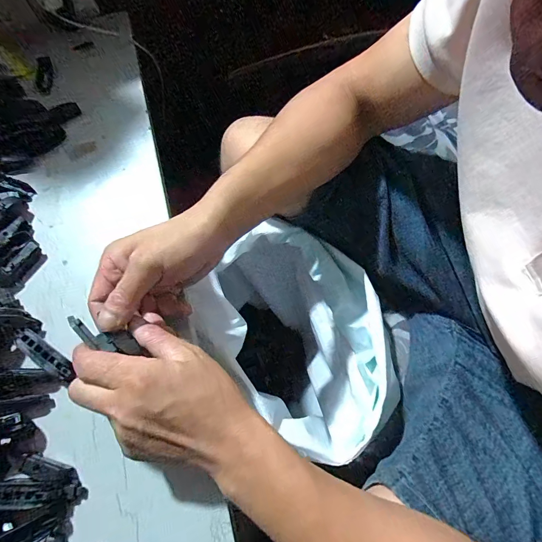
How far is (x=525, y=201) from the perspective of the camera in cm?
25.6

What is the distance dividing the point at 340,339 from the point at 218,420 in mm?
331

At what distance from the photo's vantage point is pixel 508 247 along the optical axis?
27.3 centimetres

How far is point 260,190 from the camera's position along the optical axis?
34.0 centimetres

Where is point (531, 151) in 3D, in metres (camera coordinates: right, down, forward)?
(0.187, -0.086, 0.243)

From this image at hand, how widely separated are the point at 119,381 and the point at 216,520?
152mm

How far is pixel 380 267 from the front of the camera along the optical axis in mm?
465

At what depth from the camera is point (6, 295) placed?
1.131 ft

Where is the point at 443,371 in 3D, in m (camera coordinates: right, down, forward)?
(0.217, 0.126, 0.426)

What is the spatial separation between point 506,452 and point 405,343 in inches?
7.21

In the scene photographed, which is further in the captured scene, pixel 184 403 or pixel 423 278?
pixel 423 278

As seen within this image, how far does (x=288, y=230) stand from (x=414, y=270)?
0.592ft

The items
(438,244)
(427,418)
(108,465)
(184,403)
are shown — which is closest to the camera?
(184,403)

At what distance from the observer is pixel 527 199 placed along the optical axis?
0.255 meters

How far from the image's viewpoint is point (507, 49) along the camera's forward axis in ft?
0.747

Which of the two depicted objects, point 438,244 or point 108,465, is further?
point 438,244

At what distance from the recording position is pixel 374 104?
348 millimetres

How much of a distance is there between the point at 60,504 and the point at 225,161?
398mm

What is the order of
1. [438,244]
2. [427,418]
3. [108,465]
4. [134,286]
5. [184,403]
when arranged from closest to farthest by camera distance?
[184,403] < [134,286] < [108,465] < [427,418] < [438,244]

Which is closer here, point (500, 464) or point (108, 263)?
point (108, 263)

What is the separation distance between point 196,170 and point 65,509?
1.678 ft

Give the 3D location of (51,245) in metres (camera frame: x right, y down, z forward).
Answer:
(-0.244, -0.029, 0.376)

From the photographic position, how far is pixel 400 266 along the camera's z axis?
45.5cm
